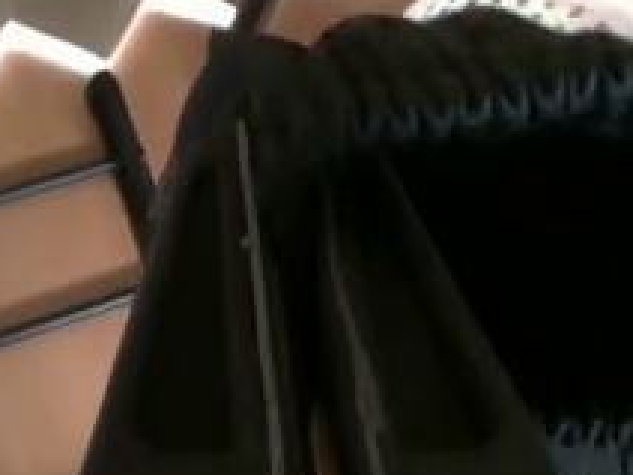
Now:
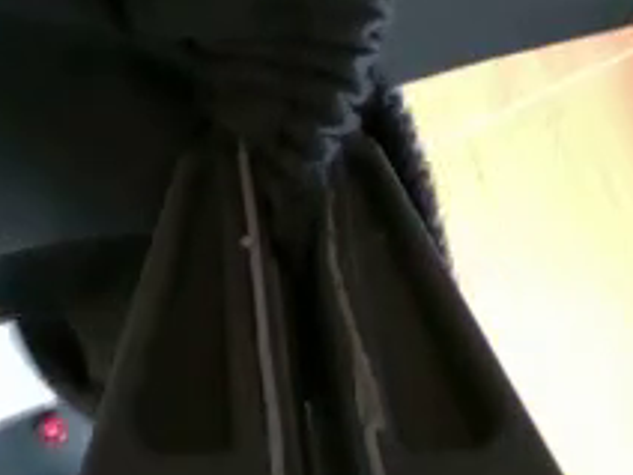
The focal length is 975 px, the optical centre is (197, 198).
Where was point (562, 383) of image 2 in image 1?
out of view
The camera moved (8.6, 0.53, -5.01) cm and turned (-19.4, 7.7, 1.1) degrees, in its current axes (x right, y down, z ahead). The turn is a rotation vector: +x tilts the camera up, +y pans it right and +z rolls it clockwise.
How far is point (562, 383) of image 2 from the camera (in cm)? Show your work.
Match in image 1: out of view, so can't triangulate
Depth by eye ≈ 144.1 cm
